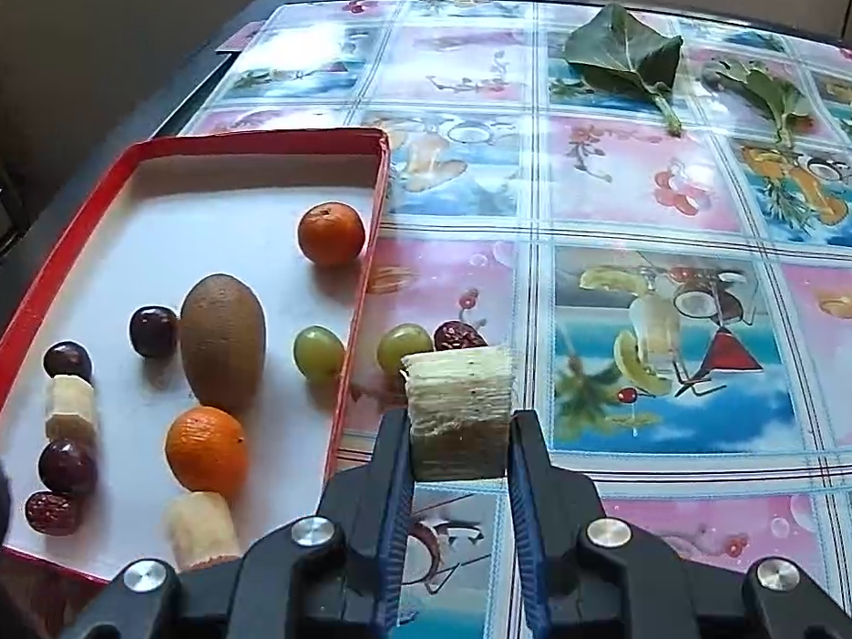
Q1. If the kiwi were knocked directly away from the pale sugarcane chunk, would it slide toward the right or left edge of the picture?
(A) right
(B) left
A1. (B) left

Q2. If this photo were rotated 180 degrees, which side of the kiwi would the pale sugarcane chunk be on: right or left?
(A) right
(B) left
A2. (B) left

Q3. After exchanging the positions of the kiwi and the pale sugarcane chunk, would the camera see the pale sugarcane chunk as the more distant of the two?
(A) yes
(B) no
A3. (A) yes

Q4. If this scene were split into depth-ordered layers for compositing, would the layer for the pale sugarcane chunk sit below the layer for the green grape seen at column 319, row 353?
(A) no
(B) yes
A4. (A) no

